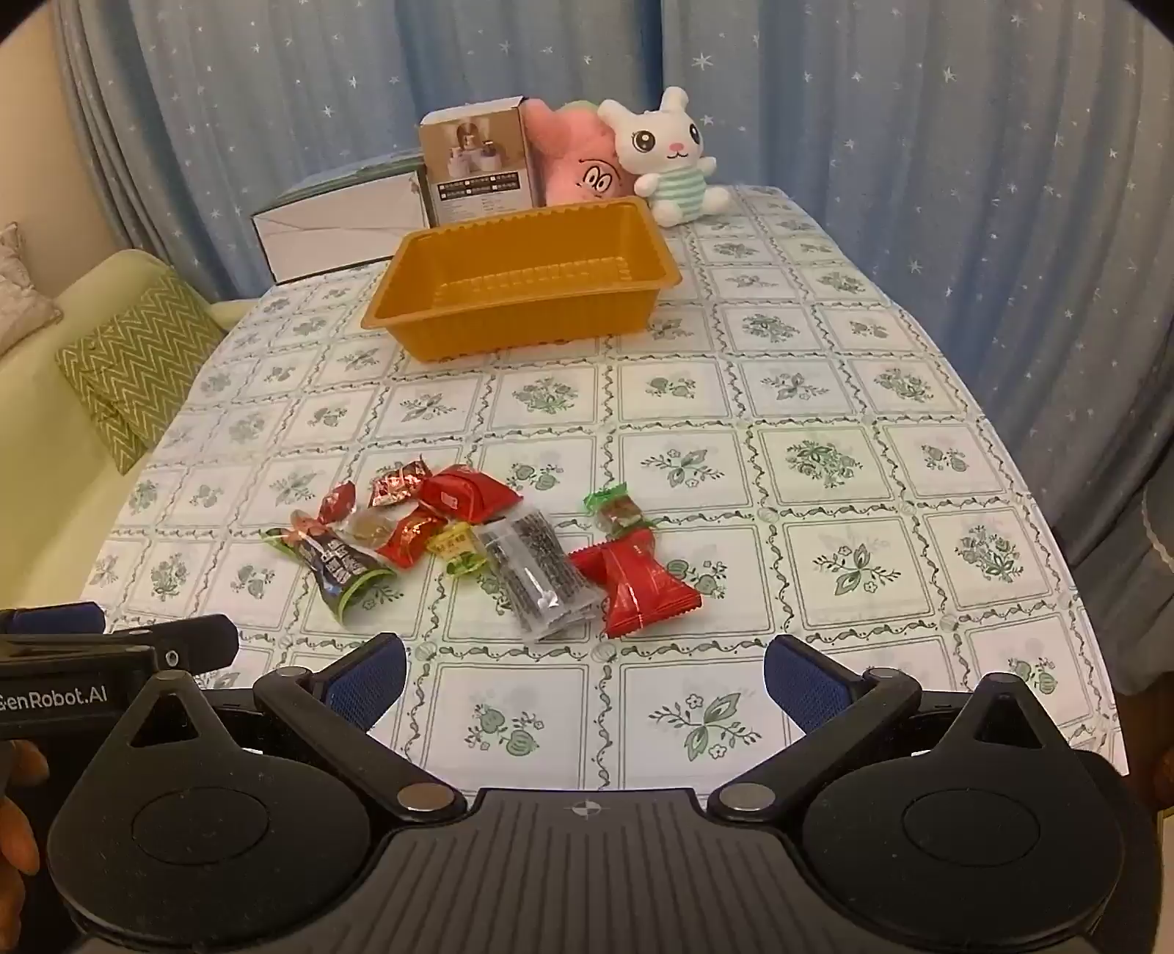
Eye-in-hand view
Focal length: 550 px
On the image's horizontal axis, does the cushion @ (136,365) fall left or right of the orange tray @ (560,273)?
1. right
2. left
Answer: 2
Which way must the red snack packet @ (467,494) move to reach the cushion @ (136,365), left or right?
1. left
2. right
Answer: 1
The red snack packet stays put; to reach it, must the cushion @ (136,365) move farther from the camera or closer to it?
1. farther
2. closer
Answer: 2
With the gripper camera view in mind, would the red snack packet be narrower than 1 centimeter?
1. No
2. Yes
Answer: 1
